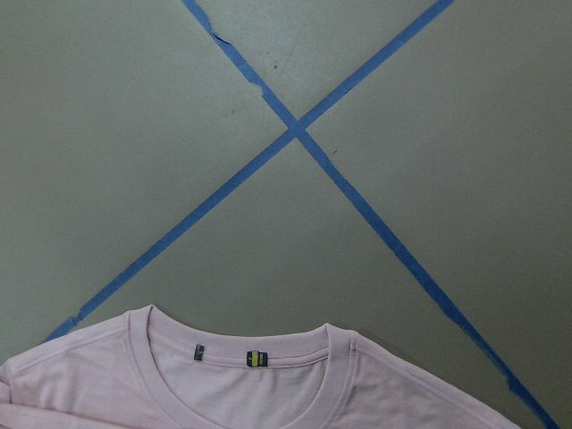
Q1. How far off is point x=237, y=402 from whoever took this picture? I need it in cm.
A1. 33.4

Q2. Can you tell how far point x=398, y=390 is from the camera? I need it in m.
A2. 0.310

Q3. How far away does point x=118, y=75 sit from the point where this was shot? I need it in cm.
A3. 40.2

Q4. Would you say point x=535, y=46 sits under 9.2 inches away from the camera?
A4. no

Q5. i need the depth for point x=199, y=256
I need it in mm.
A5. 358

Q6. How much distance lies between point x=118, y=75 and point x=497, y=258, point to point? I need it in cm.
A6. 37.4

